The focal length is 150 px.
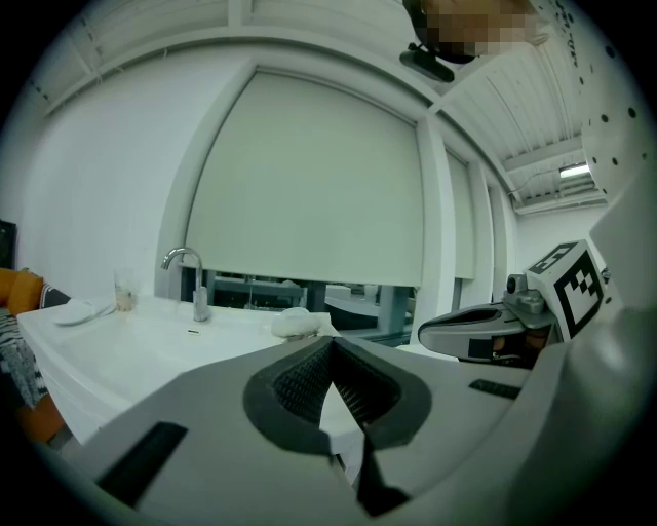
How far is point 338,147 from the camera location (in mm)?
883

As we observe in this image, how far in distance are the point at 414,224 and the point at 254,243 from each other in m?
1.101

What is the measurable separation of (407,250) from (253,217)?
101.6 centimetres

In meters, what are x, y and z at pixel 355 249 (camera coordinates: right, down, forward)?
(0.155, -0.066, 0.911)

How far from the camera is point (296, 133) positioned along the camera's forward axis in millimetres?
794

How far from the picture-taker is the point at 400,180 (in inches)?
41.27

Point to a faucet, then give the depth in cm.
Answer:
(200,304), 41.5 cm

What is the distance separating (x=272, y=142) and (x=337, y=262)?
815 millimetres

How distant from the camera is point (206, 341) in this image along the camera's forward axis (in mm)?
388

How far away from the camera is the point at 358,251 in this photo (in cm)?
91.8

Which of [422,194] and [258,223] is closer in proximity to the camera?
[258,223]

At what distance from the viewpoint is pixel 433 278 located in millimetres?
1005

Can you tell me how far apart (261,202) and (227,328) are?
60.9 centimetres

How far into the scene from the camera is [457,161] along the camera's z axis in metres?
1.445

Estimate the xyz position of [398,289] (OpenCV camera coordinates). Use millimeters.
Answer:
(665, 280, 1402)

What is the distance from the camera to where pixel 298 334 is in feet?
1.571

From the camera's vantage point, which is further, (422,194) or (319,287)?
(422,194)

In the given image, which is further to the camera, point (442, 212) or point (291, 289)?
point (291, 289)
